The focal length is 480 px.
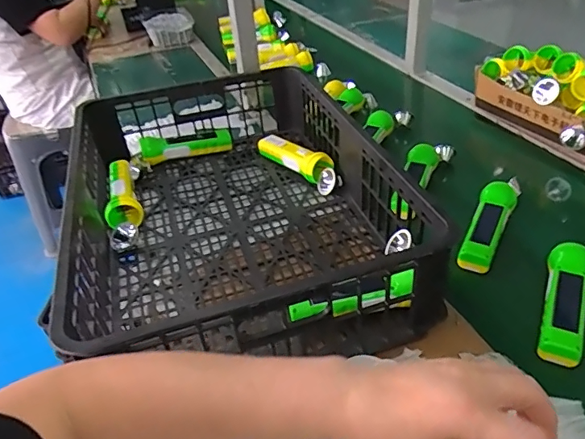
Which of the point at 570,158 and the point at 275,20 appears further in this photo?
the point at 275,20

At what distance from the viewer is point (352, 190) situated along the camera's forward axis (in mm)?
713

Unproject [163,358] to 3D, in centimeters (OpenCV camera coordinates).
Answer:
(-8.7, 9.4, 33.2)

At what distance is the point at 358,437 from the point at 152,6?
41.26 inches

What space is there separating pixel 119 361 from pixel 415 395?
197 millimetres

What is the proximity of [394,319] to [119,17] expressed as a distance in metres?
0.87

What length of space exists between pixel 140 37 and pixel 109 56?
0.08m

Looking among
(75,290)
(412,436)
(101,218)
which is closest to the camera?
(412,436)

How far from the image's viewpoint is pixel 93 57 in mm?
1073

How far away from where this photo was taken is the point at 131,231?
64.8 cm

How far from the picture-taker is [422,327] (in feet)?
1.74

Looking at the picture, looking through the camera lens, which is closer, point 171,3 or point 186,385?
point 186,385

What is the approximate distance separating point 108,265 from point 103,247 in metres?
0.02

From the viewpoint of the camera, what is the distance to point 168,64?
108.1 centimetres

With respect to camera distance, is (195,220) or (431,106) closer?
(195,220)

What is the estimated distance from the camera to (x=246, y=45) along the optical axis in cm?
82.9

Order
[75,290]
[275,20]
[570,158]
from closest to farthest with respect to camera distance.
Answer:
[75,290] → [570,158] → [275,20]

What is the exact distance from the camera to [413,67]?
100.9 centimetres

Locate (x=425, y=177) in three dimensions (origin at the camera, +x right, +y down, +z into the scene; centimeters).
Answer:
(20.5, -6.5, 73.2)

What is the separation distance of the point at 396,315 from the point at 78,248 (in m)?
0.34

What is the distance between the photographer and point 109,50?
42.53 inches

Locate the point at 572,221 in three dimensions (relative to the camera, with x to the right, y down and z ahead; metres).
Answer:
(0.476, 0.003, 0.793)

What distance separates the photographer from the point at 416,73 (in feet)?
3.34
